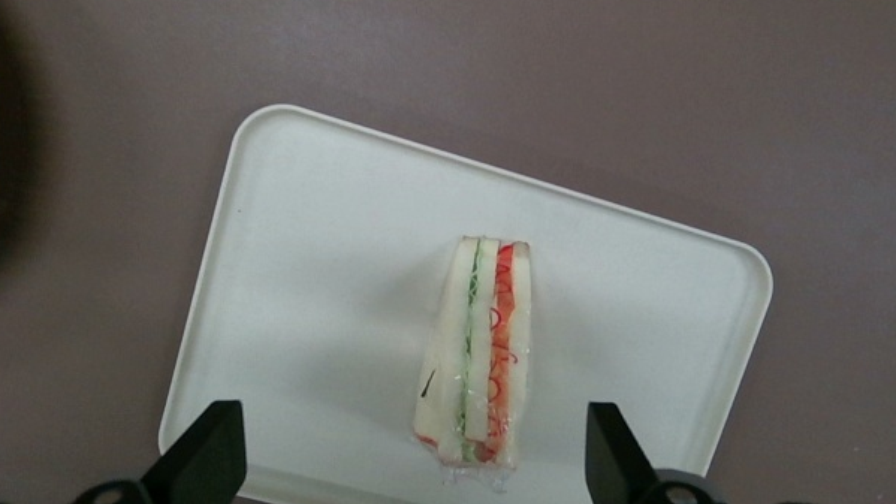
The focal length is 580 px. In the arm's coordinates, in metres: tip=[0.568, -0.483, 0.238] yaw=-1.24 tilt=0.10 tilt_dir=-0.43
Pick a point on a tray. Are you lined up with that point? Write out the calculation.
Tray: pixel (341, 217)
Spot straight below the gripper: (421, 269)
Offset right in the image ≈ -0.052 m
Offset up in the image ≈ 0.036 m
Image right, in the arm's axes = (cos(yaw), sin(yaw)) = (cos(-1.24), sin(-1.24)) = (0.325, -0.946)
Image up, in the arm's axes = (-sin(yaw), cos(yaw)) = (0.946, 0.325)
Move = offset right × image right + offset up × image up = -0.052 × (0.325, -0.946) + 0.036 × (0.946, 0.325) = (0.017, 0.061) m
Target = tip + move = (0.568, -0.483) + (0.017, 0.061) = (0.585, -0.422) m
Distance to move = √(0.017² + 0.061²) = 0.063 m
Lined up (within 0.02 m)? 0.063 ≥ 0.02, so no
